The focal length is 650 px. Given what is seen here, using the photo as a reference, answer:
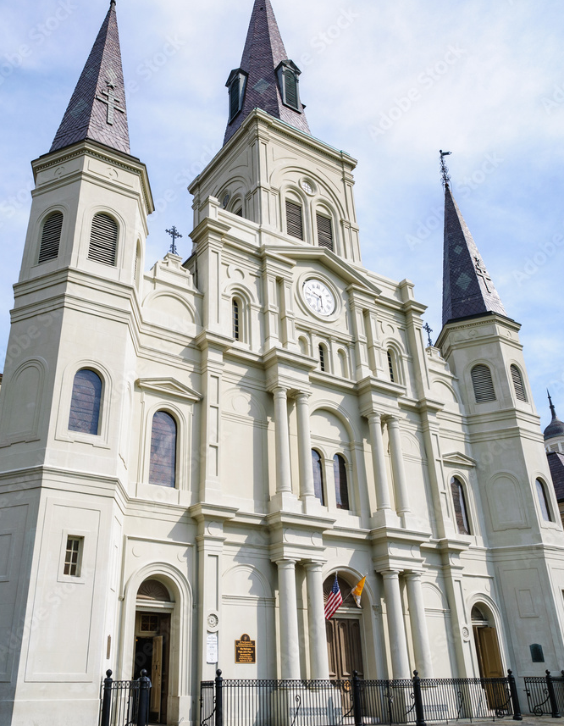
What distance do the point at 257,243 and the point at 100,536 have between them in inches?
551

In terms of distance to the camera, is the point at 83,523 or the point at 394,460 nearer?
the point at 83,523

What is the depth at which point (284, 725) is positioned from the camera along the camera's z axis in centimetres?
1772

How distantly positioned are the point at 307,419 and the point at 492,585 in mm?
10525

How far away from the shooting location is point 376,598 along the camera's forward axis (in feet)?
73.8

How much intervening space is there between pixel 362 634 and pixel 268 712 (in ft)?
16.9

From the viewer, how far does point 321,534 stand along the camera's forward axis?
21146 millimetres

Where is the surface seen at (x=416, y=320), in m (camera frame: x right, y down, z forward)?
(5.96, -1.88, 29.30)

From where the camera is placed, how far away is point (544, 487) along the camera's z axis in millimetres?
28114

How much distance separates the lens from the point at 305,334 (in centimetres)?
2558

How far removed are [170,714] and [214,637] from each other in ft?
7.09

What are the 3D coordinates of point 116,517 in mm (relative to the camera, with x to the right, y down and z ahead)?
(-4270, 3973, 16734)

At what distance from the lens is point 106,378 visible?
17.6m

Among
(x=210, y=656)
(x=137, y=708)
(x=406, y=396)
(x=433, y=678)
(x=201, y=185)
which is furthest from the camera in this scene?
(x=201, y=185)

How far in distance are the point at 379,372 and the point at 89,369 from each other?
1309 cm

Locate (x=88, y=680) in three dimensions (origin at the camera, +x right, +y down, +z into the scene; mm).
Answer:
(-4260, 6989, 14243)

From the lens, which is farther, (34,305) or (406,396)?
(406,396)

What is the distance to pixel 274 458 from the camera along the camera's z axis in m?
22.1

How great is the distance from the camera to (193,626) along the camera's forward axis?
59.0ft

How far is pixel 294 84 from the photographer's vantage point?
3432cm

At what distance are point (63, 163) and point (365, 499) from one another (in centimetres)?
1545

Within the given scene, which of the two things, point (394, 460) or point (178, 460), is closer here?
point (178, 460)

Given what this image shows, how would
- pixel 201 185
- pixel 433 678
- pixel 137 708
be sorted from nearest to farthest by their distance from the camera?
pixel 137 708
pixel 433 678
pixel 201 185
